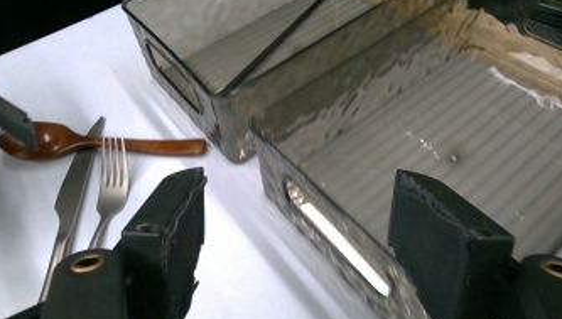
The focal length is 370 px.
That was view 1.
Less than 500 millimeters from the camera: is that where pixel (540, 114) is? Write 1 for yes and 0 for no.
1
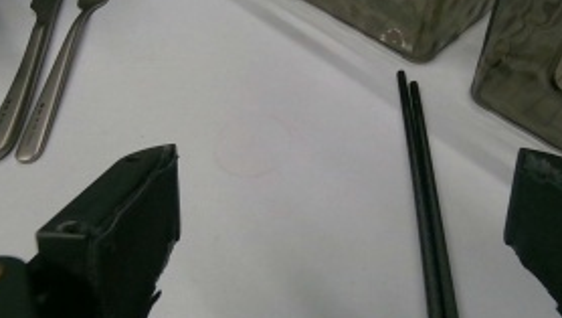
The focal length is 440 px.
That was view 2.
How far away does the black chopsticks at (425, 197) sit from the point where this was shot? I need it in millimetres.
188
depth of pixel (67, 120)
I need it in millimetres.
249
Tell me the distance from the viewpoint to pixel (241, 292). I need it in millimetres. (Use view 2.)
178
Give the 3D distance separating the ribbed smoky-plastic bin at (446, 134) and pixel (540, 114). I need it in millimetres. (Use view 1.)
79
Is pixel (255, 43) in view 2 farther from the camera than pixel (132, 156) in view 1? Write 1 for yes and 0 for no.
0
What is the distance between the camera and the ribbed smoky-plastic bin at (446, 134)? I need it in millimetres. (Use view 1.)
298
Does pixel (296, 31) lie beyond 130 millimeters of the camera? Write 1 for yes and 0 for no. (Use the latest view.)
1
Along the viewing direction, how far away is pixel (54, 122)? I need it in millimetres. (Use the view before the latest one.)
317
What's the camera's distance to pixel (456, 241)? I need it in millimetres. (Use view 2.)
177
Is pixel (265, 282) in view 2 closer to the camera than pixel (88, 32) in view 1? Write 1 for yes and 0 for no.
1
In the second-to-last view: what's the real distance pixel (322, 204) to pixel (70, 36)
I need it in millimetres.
394
